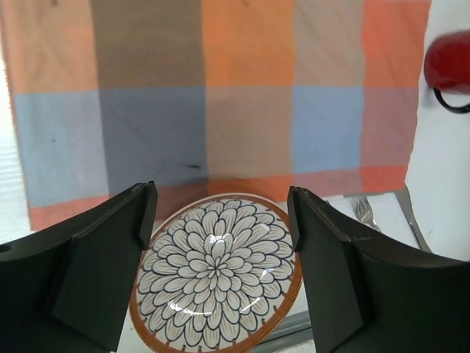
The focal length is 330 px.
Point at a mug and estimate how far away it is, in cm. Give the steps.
Location: (462, 58)
Opposite edges: (460, 31), (460, 112)
Apparent size = 112 - 31 = 81 px
Real size ≈ 10.5 cm
Depth = focal length · real size / apparent size = 330 · 10.5 / 81 = 42.8 cm
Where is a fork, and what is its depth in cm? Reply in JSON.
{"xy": [362, 209], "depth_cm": 46.1}
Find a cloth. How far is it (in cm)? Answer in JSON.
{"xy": [202, 75], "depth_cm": 33.0}
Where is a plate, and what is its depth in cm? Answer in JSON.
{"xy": [219, 277], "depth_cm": 38.7}
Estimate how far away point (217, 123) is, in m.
0.347
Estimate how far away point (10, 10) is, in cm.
25.9
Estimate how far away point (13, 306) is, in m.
0.061
